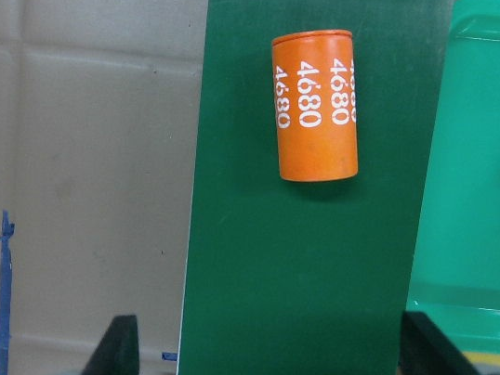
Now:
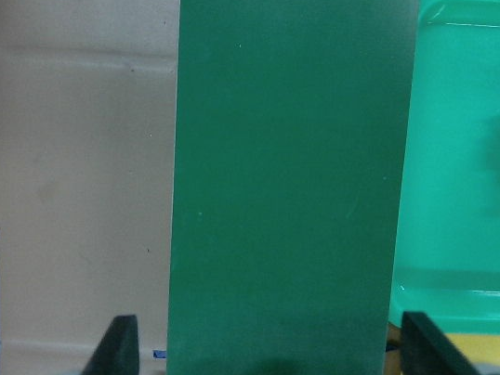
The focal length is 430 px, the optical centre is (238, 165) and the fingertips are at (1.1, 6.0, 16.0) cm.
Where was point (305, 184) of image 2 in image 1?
[326, 190]
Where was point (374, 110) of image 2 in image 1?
[399, 120]
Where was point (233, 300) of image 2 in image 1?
[247, 305]
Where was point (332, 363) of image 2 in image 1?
[341, 367]
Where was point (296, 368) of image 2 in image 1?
[303, 371]
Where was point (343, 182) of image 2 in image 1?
[364, 190]
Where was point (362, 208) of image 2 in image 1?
[382, 217]
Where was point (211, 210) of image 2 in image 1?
[230, 214]
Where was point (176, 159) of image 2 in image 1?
[197, 163]
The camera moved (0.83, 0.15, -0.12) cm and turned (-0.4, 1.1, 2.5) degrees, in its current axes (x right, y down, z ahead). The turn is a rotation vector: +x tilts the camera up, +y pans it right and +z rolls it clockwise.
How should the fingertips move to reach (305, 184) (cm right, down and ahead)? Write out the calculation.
In image 1: (326, 190)
Lens distortion: small
Without the rotation = (326, 190) rotated by (0.4, -1.1, -2.5) degrees = (318, 183)
Disparity in x = 318 − 305 = 13 px
Pixels from centre = 318 − 238 = 80 px
Depth = (focal length × move right − pixels from centre × move ahead) ÷ disparity = (430 × 0.83 − 80 × (-0.12)) ÷ 13 = (356.9 − (-9.6)) ÷ 13 = 366.5 ÷ 13 = 28.2 cm
Right of the camera = (x − centre x) × depth ÷ focal length = (305 − 238) × 28.2 ÷ 430 = 4.4 cm
Down from the camera = (y − centre y) × depth ÷ focal length = (184 − 165) × 28.2 ÷ 430 = 1.2 cm
Offset = (right, down, depth) − fingertips = (4.4, 1.2, 28.2) − (1.1, 6.0, 16.0) = (3.3, -4.8, 12.2) cm
Would closing now pinch that exact spot? no
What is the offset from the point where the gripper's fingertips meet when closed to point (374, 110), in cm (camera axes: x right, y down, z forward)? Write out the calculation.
In image 1: (399, 120)
Lens distortion: small
Without the rotation = (399, 120) rotated by (0.4, -1.1, -2.5) degrees = (388, 111)
Disparity in x = 388 − 374 = 14 px
Pixels from centre = 388 − 238 = 150 px
Depth = (focal length × move right − pixels from centre × move ahead) ÷ disparity = (430 × 0.83 − 150 × (-0.12)) ÷ 14 = (356.9 − (-18)) ÷ 14 = 374.9 ÷ 14 = 26.8 cm
Right of the camera = (x − centre x) × depth ÷ focal length = (374 − 238) × 26.8 ÷ 430 = 8.5 cm
Down from the camera = (y − centre y) × depth ÷ focal length = (110 − 165) × 26.8 ÷ 430 = -3.4 cm
Offset = (right, down, depth) − fingertips = (8.5, -3.4, 26.8) − (1.1, 6.0, 16.0) = (7.4, -9.4, 10.8) cm
Would closing now pinch that exact spot? no
